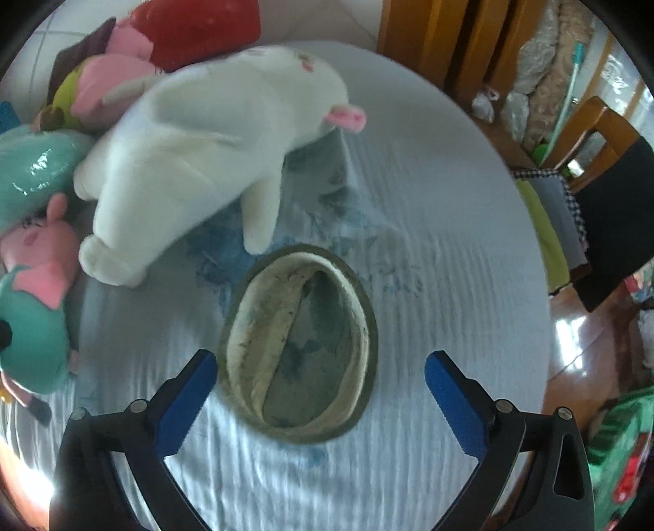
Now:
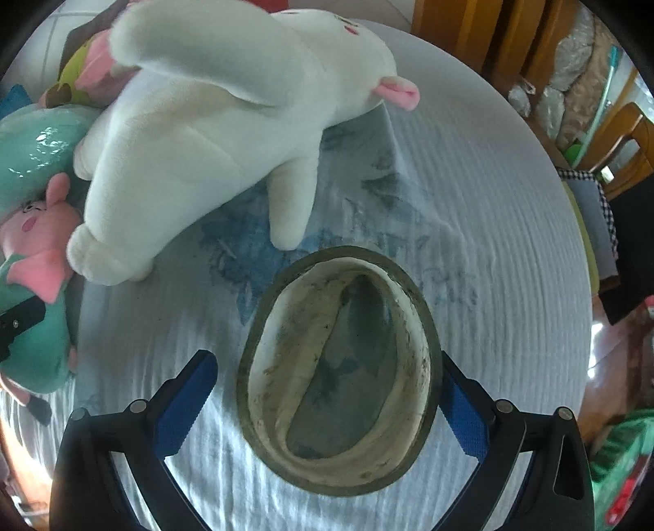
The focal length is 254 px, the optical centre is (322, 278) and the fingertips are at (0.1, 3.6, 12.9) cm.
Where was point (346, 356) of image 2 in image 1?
[310, 338]
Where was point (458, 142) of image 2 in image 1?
[407, 155]
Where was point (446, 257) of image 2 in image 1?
[392, 253]
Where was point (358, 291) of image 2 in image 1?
[317, 284]
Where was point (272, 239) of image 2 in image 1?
[246, 247]
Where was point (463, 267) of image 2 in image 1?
[408, 261]
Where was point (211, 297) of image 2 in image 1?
[197, 298]
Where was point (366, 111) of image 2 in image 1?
[320, 136]
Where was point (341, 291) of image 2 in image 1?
[302, 285]
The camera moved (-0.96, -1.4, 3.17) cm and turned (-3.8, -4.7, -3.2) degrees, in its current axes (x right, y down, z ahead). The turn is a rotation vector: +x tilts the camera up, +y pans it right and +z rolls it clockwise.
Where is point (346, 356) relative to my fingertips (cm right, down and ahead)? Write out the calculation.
Same point in image 1: (310, 338)
Lens distortion: small
With the camera's turn undone = (310, 338) rotated by (3.8, 4.7, 3.2) degrees = (328, 320)
Disparity in y = 320 - 356 = -36 px
Pixels from centre = 320 - 278 = 42 px
Depth = (focal length · move down - pixels from centre · move ahead) / disparity = (254 · (-1.4) - 42 · 3.17) / (-36) = (-355.6 - 133.14) / (-36) = -488.74 / (-36) = 13.6 cm
Right of the camera ≈ 1.4 cm
Down from the camera ≈ 4.3 cm
Offset = (right, down, depth) - fingertips = (1.4, 4.3, 13.6) - (0.1, 3.6, 12.9) = (1.3, 0.7, 0.7) cm
Would the fingertips close on that exact spot? yes
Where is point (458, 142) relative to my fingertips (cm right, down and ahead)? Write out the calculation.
Same point in image 1: (407, 155)
Lens distortion: too large to triangulate
Depth by eye ≈ 18.3 cm
Right of the camera ≈ 12.4 cm
Down from the camera ≈ -12.4 cm
Offset = (right, down, depth) - fingertips = (12.4, -12.4, 18.3) - (0.1, 3.6, 12.9) = (12.3, -16.0, 5.4) cm
Would the fingertips close on that exact spot? no
